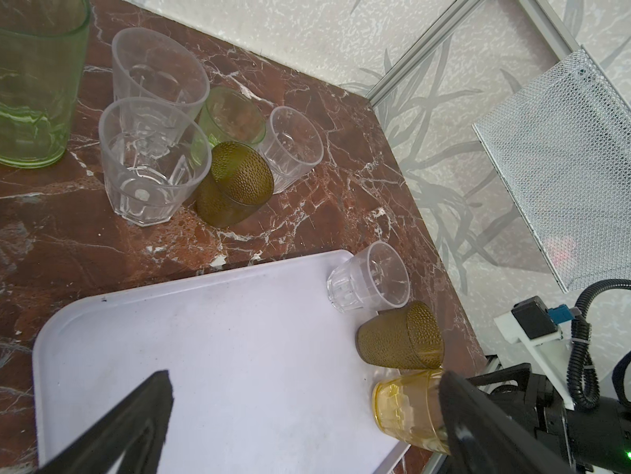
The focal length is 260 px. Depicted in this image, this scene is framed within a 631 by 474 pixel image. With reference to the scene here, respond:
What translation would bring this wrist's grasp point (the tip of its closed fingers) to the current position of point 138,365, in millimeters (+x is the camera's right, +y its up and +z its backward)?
(-149, -53, -130)

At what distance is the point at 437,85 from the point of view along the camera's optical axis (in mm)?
695

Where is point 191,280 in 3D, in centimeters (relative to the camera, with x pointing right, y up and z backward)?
(-12.7, -4.1, -26.7)

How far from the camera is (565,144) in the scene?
536 mm

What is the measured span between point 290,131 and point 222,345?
0.899 feet

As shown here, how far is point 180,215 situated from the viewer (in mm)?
298

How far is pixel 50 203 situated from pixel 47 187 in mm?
15

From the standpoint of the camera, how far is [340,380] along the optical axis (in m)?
0.349

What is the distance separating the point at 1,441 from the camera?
0.168 metres

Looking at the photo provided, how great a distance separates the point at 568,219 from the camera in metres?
0.544

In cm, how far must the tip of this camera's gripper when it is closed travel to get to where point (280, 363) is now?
23.1

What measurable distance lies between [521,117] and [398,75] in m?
0.322

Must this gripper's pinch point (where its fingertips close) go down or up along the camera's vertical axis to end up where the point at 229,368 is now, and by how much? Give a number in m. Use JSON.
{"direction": "down", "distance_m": 0.075}

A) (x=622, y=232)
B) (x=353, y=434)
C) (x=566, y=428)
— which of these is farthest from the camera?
(x=622, y=232)

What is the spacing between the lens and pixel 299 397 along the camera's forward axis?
30.5 cm

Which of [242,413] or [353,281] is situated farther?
[353,281]

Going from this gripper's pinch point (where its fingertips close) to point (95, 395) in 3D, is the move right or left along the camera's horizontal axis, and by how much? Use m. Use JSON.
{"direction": "left", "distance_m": 0.167}

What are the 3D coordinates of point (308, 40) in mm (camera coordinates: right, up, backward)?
(-15, 394, -570)

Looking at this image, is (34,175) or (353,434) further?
(353,434)

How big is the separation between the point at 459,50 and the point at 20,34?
0.793 m

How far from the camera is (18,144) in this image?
202 mm

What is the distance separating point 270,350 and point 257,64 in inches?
18.52

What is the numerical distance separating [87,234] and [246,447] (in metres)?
0.239

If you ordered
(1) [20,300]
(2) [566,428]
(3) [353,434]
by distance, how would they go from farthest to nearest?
1. (3) [353,434]
2. (2) [566,428]
3. (1) [20,300]

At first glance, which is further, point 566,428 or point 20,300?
point 566,428

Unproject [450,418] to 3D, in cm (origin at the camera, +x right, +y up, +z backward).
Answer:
(4.5, -5.6, -9.0)

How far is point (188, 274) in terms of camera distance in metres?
0.281
